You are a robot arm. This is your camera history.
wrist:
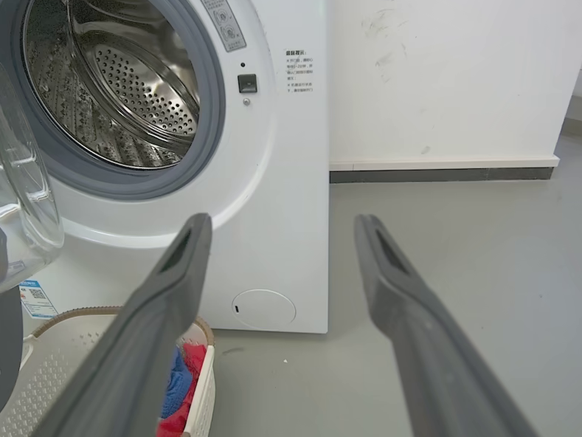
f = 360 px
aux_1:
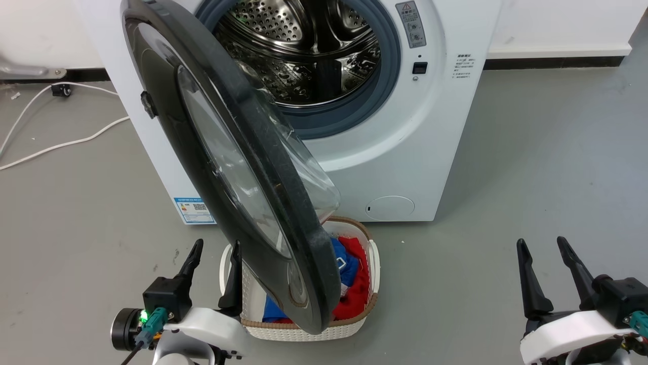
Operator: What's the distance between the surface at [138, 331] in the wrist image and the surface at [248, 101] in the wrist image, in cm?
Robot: 41 centimetres.
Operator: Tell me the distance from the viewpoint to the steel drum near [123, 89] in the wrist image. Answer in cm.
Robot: 82 centimetres.
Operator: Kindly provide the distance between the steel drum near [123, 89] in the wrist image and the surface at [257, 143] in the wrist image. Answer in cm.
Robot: 52 centimetres.
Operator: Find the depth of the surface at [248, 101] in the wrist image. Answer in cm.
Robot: 44 centimetres.
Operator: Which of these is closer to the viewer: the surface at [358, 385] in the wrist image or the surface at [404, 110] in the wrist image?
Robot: The surface at [358, 385] in the wrist image.
